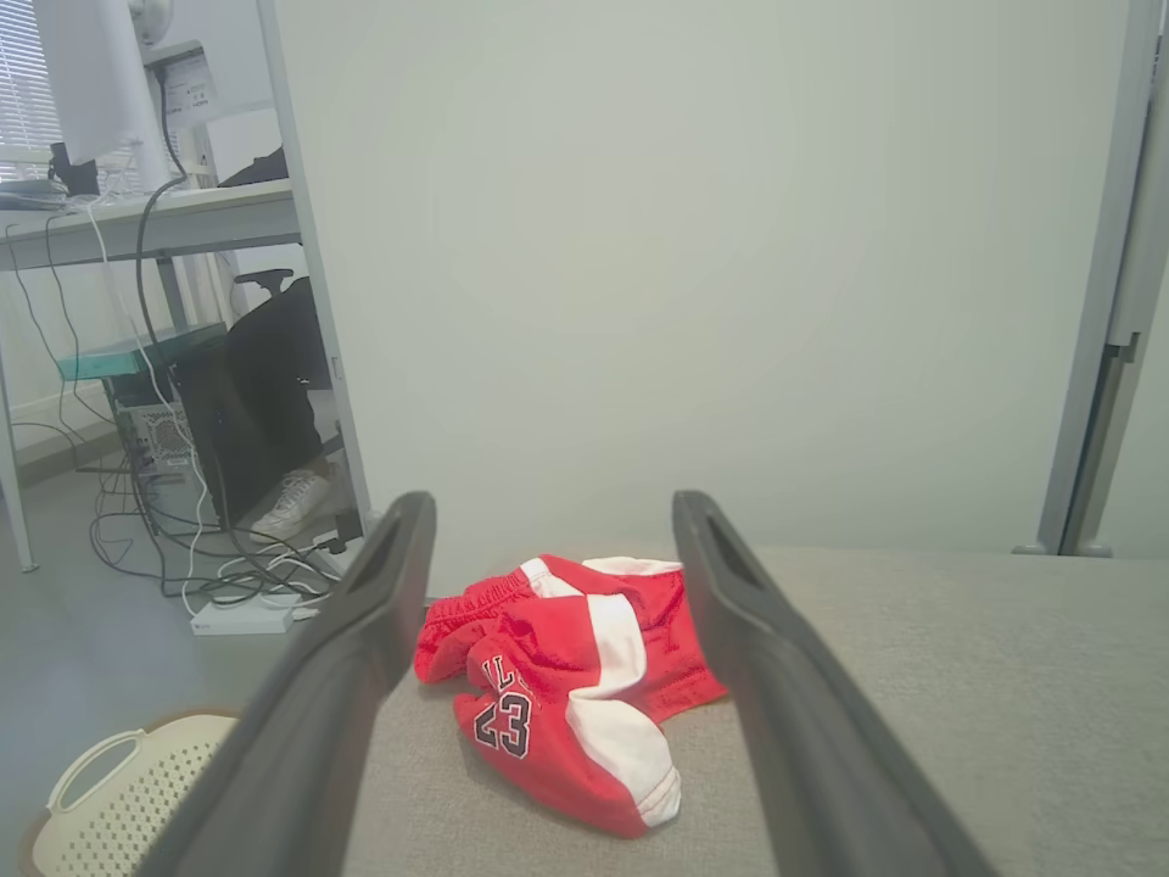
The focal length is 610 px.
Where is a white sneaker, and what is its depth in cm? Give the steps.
Location: (305, 489)
Edge pixels: (268, 544), (316, 473)
Size in pixels = √((316 − 268)² + (544 − 473)²) = 86 px
Real size ≈ 22.5 cm
Depth = focal length × real size / size in pixels = 610 × 22.5 / 86 = 159.6 cm
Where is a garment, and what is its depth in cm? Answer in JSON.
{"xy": [565, 635], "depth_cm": 35.7}
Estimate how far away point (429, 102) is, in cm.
76.7
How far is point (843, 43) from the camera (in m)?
0.627
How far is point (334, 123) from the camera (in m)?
0.809
